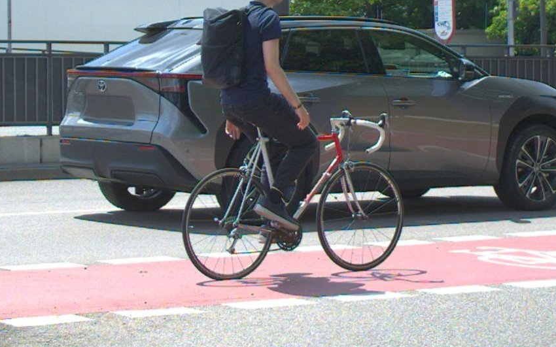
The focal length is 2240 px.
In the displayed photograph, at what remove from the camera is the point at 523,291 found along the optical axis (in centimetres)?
1345

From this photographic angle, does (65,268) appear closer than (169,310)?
No

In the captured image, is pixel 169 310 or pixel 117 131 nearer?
pixel 169 310

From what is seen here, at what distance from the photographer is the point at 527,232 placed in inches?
672

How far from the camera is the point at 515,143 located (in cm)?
1824

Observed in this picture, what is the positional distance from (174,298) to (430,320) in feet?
5.19

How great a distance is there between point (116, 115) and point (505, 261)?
3.16m

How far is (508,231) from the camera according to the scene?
1717 centimetres

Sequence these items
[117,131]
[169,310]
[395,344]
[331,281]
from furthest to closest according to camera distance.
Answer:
[117,131] > [331,281] > [169,310] > [395,344]

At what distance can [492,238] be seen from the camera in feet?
54.5

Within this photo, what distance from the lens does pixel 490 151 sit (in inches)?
714

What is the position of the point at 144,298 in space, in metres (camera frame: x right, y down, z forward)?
(-0.77, 0.71, 12.82)

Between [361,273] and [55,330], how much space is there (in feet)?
9.95

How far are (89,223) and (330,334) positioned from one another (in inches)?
240

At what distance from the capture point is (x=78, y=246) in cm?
1553

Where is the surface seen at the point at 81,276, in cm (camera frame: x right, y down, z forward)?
(-121, 63, 1383)

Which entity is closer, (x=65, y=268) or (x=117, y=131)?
(x=65, y=268)

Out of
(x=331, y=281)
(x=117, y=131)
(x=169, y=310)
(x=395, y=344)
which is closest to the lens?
(x=395, y=344)

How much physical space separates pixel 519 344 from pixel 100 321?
2.19 metres

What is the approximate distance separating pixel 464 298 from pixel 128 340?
2.54 meters

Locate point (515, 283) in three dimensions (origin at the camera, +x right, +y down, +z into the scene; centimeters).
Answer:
(145, 67, 1377)

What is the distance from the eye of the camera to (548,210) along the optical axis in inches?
753

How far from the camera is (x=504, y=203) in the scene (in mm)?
18366
